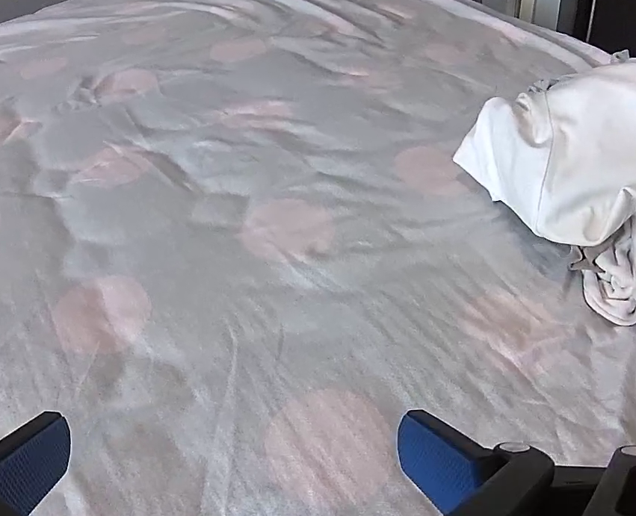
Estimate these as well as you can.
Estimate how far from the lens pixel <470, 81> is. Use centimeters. Around 61.6 cm.
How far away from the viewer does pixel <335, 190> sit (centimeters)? 45.1 cm, roughly.
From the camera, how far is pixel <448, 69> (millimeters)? 638 mm or so.
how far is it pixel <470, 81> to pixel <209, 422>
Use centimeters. It comes to 49.8 cm.
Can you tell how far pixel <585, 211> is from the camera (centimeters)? Roughly 35.3 cm.
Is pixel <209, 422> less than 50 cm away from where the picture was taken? Yep.
